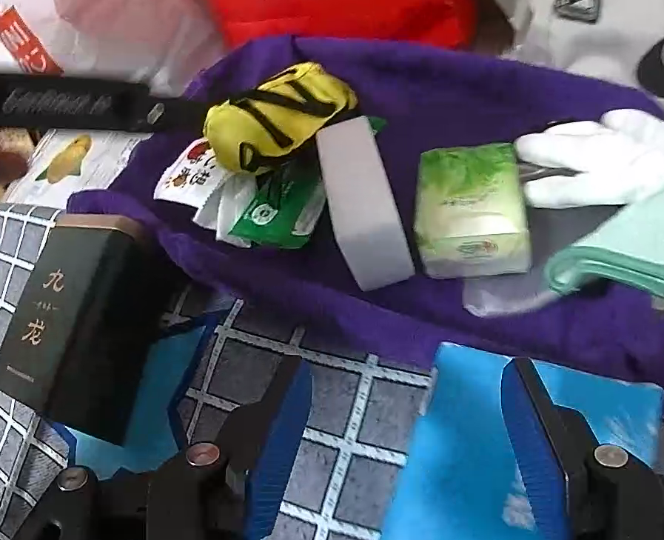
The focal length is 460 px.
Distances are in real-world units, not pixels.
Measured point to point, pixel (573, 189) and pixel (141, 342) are 252 millimeters apart.
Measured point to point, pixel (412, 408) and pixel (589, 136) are 162 millimeters apart.
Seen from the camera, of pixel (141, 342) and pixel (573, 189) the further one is pixel (141, 342).
